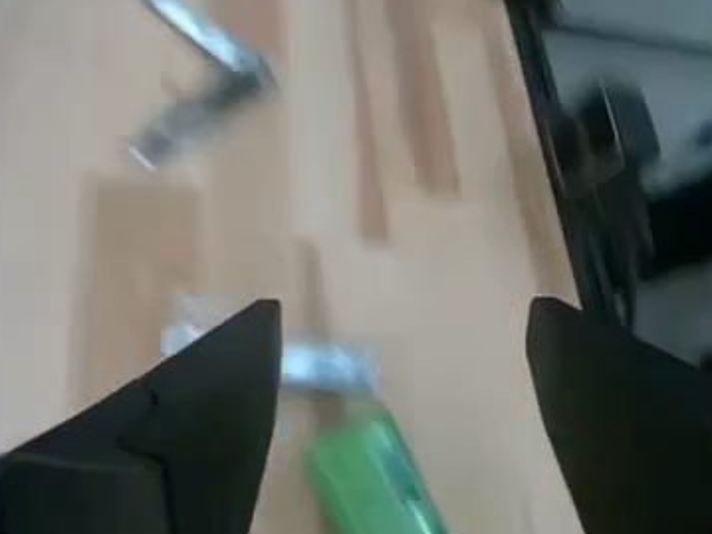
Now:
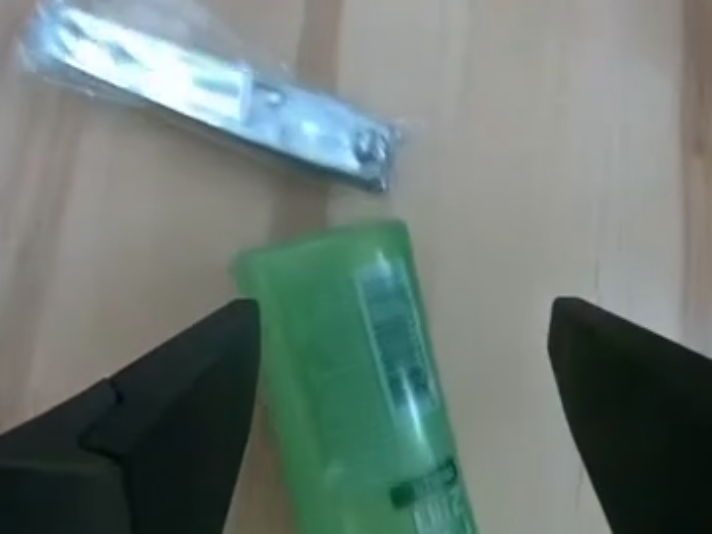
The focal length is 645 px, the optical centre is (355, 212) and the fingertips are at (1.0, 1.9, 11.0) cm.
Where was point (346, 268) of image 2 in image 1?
[363, 443]
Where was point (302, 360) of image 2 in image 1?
[353, 500]
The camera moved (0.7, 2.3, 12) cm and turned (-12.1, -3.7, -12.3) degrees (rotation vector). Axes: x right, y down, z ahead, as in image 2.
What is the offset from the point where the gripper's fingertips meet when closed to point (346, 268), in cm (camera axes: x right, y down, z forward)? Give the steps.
Match in image 1: (363, 443)
Lens distortion: small
With the camera's turn undone = (363, 443) rotated by (12.1, 3.7, 12.3) degrees = (370, 300)
Shift in y = 300 − 268 = 32 px
Pixels from centre = 300 − 212 = 88 px
Depth = (focal length × move down − pixels from centre × move ahead) ÷ shift = (645 × 2.3 − 88 × 12) ÷ 32 = (1483.5 − 1056) ÷ 32 = 427.5 ÷ 32 = 13.4 cm
Right of the camera = (x − centre x) × depth ÷ focal length = (346 − 355) × 13.4 ÷ 645 = -0.2 cm
Down from the camera = (y − centre y) × depth ÷ focal length = (268 − 212) × 13.4 ÷ 645 = 1.2 cm
From the fingertips = (right, down, depth) − fingertips = (-0.2, 1.2, 13.4) − (1.0, 1.9, 11.0) = (-1.2, -0.7, 2.4) cm
Between the fingers? no
